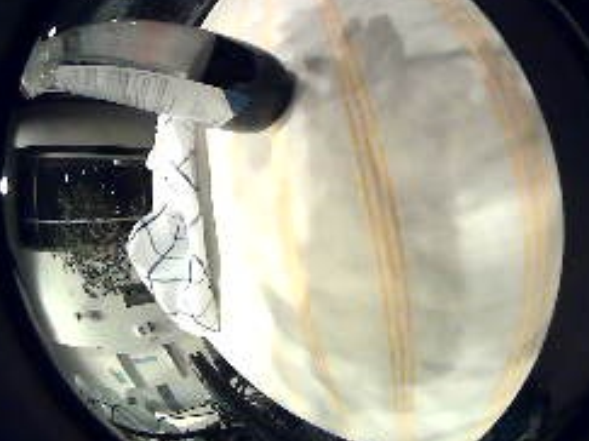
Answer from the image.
Distance, pixel x=326, y=209 to pixel x=444, y=54? Answer in centimetres. Just the number.
Answer:
10.1
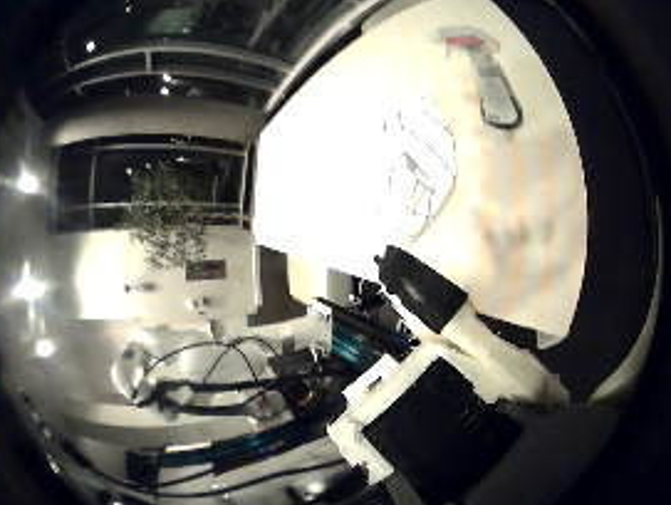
Distance, pixel x=323, y=164 to pixel x=335, y=102? Answer in centimetres. Just the number.
Answer:
26.2
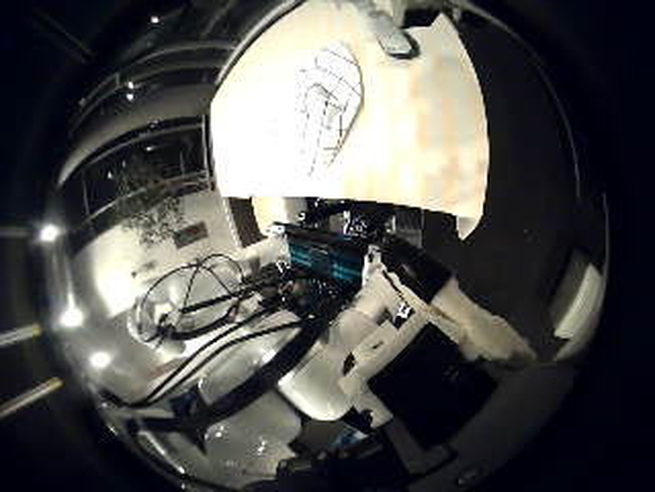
Distance, pixel x=226, y=242 to pixel x=211, y=249? Answer in centimetres. Just the number.
Answer:
35.5
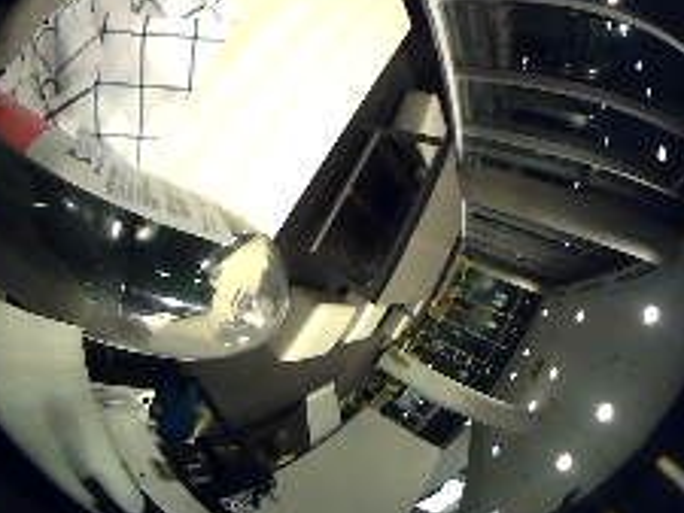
Distance, pixel x=472, y=198 to pixel x=147, y=101? Answer in centimetres. Just the number.
Answer:
395.8
